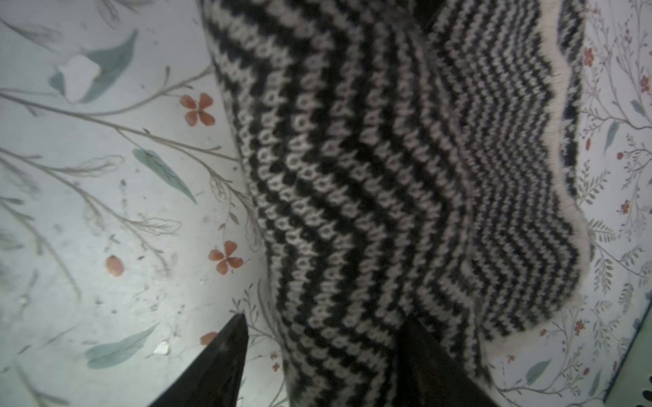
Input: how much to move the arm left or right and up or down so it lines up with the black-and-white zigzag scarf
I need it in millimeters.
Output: Right by 33 mm; up by 45 mm
